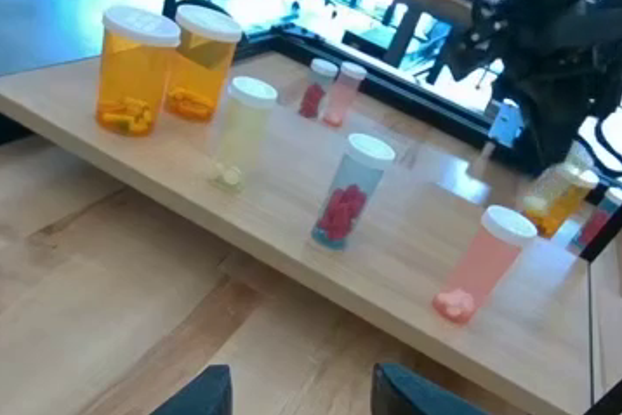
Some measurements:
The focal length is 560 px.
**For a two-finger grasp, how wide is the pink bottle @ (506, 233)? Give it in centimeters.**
2.2 centimeters

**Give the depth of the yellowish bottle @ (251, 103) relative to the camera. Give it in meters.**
0.301 meters

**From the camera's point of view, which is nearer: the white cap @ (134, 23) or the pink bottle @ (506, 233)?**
the pink bottle

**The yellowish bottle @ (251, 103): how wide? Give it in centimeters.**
2.5 centimeters

